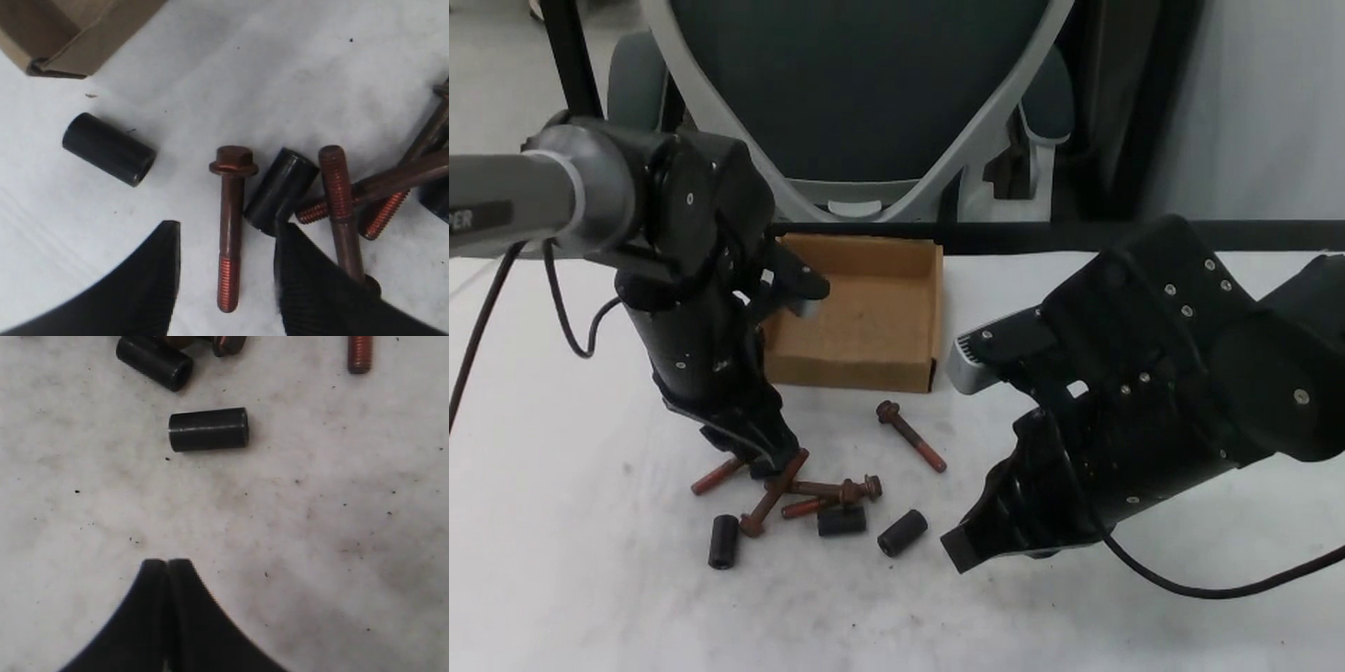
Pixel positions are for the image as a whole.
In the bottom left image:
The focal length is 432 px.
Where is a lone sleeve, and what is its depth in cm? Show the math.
Location: (209, 429)
Opposite edges: (168, 432), (248, 427)
Span in pixels = √((248 - 168)² + (432 - 427)²) = 80 px
Actual span ≈ 3.5 cm
Distance = focal length · actual span / span in pixels = 432 · 3.5 / 80 = 18.9 cm
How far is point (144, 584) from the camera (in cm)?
9.9
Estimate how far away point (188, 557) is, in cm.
19.8
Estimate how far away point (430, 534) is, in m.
0.174
